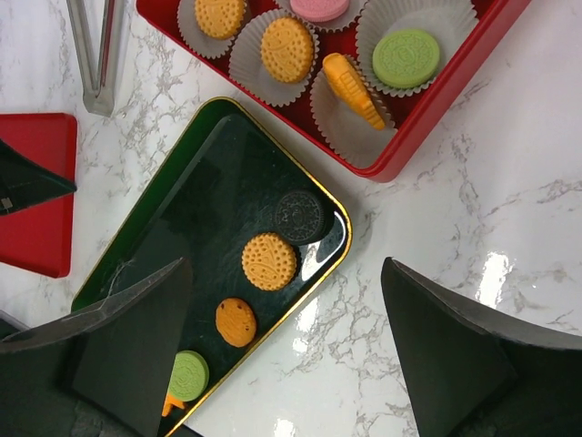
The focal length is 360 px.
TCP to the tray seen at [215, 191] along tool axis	6.1 inches
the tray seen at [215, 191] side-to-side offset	left by 2.6 inches
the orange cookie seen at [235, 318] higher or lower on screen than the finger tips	lower
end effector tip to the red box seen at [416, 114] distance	4.8 inches
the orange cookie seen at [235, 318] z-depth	12.4 inches
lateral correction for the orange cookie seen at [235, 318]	left
